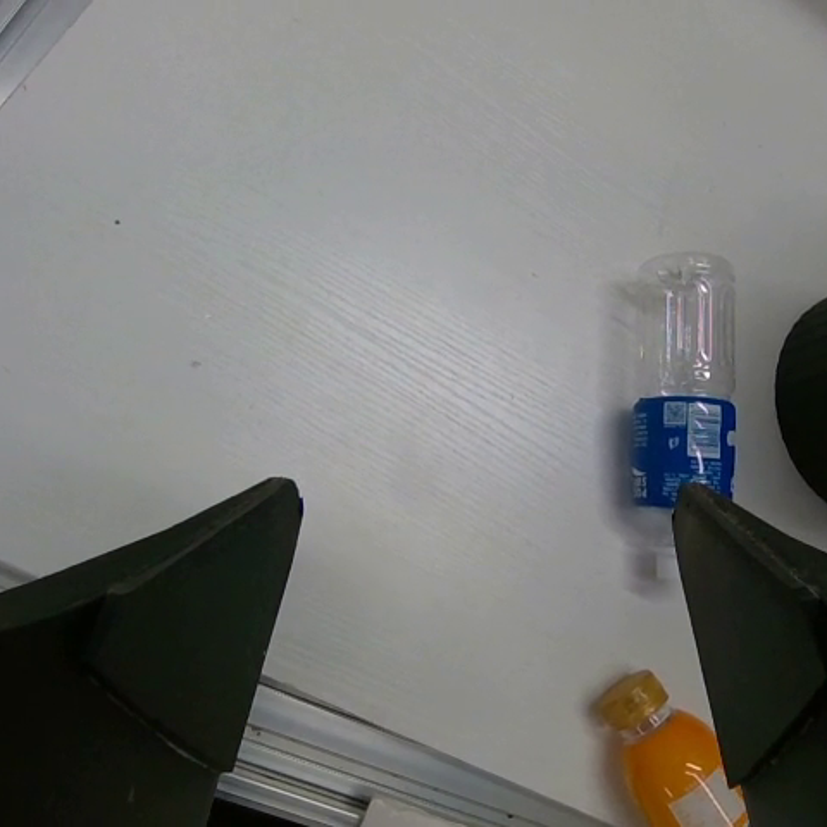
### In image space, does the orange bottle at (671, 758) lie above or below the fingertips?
below

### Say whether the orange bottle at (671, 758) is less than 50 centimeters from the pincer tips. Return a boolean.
true

